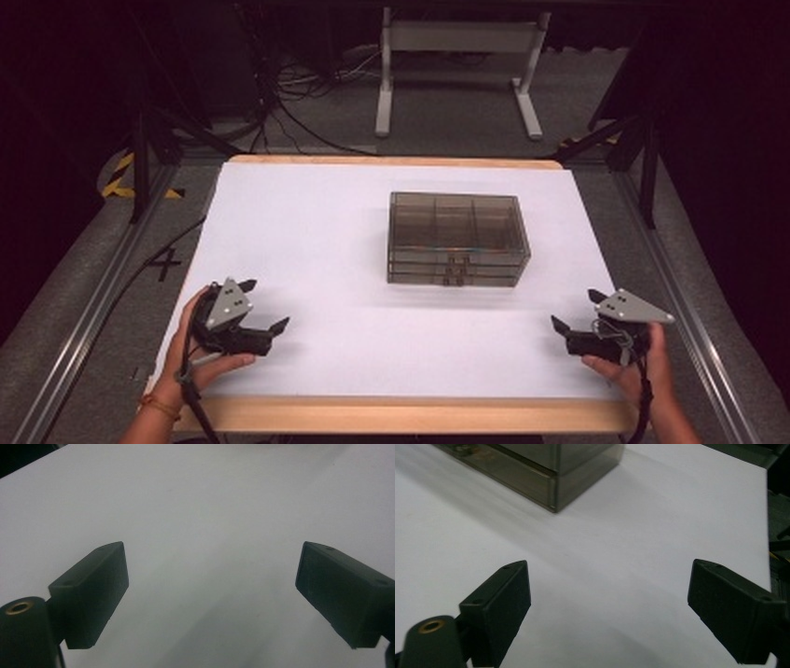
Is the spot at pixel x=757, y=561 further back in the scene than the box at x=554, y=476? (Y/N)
Y
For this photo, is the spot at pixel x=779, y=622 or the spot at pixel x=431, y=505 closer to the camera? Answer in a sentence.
The nearer one is the spot at pixel x=779, y=622.
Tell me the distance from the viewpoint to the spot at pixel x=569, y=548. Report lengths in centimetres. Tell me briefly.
15.9cm from the camera.
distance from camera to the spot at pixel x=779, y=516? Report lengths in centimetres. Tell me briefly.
158.7cm, roughly.
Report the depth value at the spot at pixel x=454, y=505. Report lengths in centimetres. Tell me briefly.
Roughly 16.5cm.
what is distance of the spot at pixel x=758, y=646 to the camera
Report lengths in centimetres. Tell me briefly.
Around 6.5cm.
